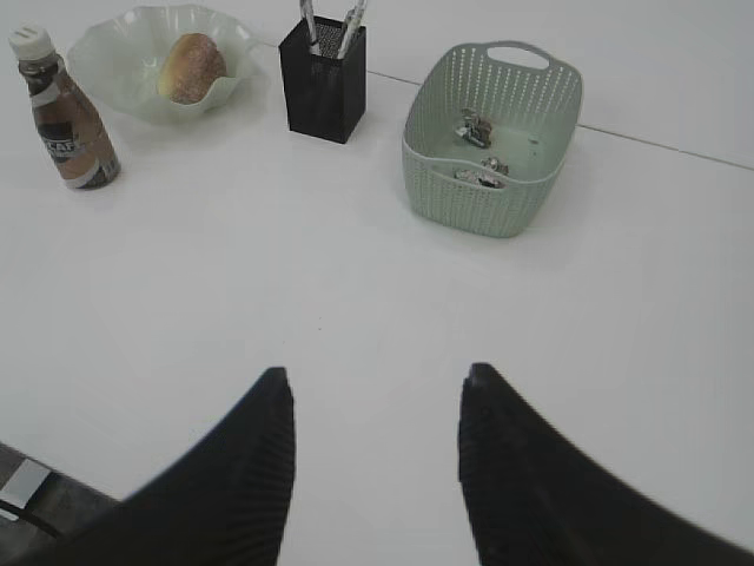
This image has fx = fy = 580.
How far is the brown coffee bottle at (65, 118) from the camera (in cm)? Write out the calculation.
Physical size ≈ 16.3 cm
Edges: (20, 26), (99, 186)
Apparent size = √((99 − 20)² + (186 − 26)²) = 178 px
Depth = focal length × physical size ÷ apparent size = 580 × 16.3 ÷ 178 = 53.1 cm
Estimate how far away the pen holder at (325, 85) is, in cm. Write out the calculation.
Physical size ≈ 9.3 cm
Edges: (283, 80), (365, 80)
Apparent size = 365 − 283 = 82 px
Depth = focal length × physical size ÷ apparent size = 580 × 9.3 ÷ 82 = 65.8 cm
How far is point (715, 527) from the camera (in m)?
0.407
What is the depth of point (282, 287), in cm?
53.6
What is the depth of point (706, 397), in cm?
47.1
